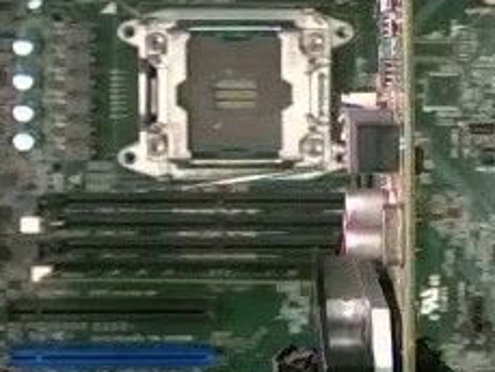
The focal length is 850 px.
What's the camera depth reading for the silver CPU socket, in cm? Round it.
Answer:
38 centimeters
